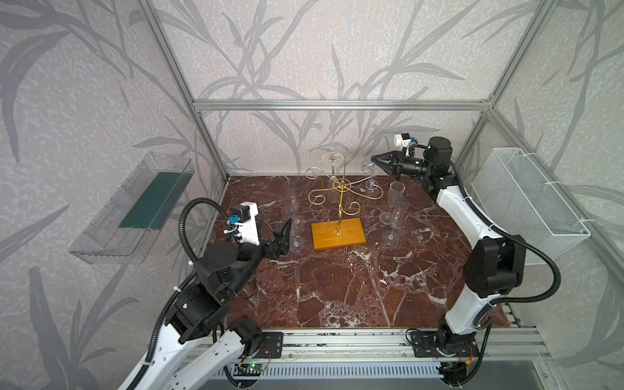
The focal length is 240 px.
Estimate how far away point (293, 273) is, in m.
0.906
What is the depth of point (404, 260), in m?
0.944
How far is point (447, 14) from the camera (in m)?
0.759
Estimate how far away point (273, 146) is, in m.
1.152
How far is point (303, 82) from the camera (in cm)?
91.8
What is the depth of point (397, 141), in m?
0.768
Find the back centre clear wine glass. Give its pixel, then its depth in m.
(332, 159), 0.812 m
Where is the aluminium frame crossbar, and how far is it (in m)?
(467, 104), 0.960 m
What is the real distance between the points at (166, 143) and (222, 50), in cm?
37.8
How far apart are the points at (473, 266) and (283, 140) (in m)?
0.903
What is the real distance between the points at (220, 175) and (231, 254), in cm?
92.3
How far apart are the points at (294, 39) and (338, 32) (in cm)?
14.9
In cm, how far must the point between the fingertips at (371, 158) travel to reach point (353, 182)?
9.8
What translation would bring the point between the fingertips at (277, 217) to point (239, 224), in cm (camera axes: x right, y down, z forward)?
-5.2, 0.2, -12.5
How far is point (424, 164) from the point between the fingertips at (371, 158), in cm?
16.1
